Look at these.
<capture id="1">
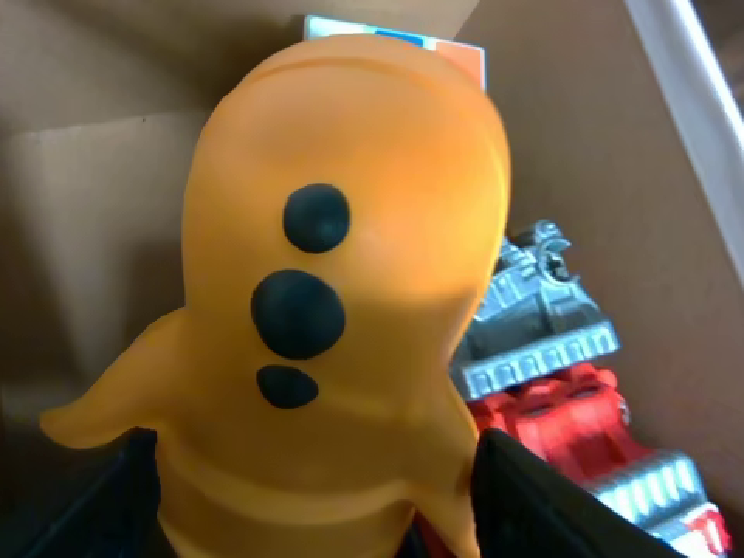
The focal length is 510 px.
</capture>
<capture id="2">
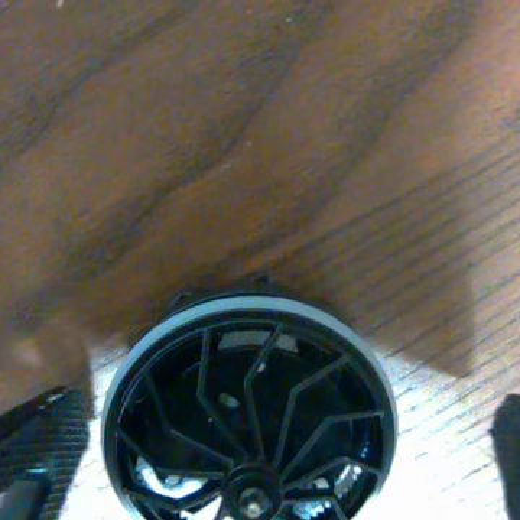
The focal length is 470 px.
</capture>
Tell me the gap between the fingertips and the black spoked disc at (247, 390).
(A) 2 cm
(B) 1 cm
(A)
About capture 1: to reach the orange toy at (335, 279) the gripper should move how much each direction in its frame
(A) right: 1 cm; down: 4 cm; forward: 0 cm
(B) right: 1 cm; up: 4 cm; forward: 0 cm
(B)
